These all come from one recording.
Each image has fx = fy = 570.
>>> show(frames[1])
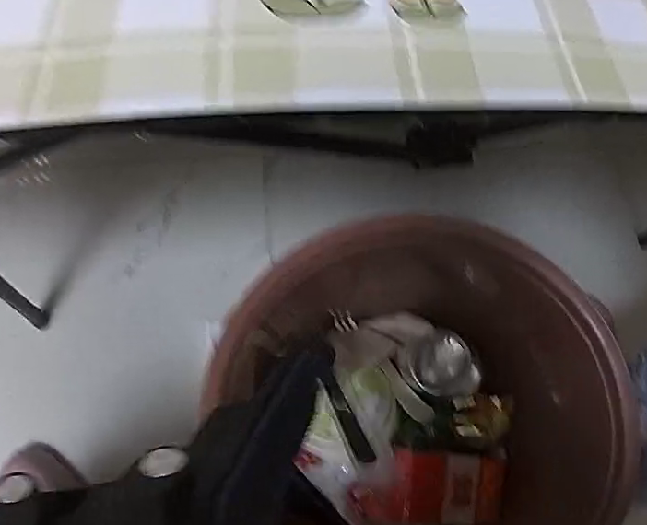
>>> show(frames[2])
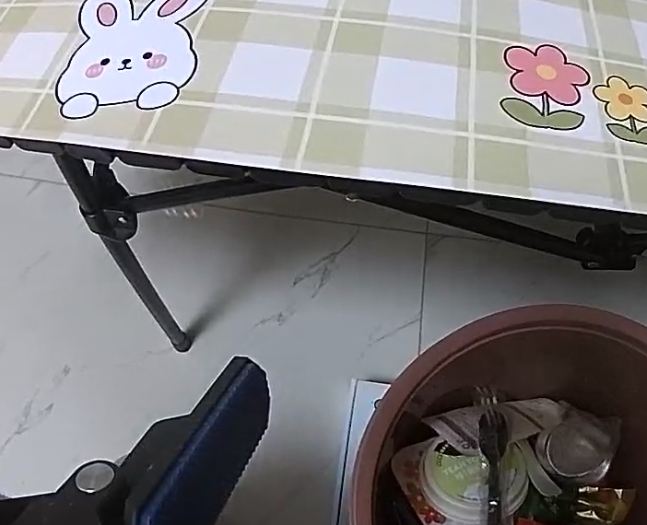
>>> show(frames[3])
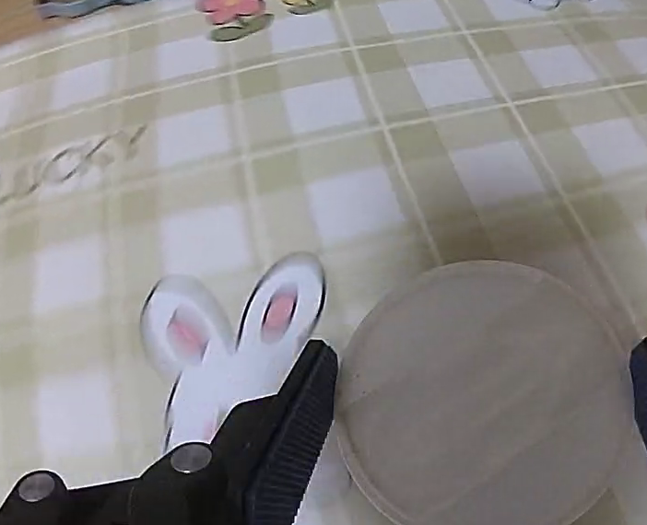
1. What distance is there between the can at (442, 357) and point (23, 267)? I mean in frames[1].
About 52.6 cm
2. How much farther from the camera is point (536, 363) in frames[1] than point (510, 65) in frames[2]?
15.7 cm
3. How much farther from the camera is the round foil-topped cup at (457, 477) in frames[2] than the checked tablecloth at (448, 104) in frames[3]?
14.5 cm
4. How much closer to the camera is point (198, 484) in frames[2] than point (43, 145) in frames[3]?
18.3 cm
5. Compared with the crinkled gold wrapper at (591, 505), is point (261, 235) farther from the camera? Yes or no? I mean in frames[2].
Yes
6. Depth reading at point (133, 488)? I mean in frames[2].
About 7.9 cm
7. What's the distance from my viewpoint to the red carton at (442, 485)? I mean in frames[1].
About 38.9 cm
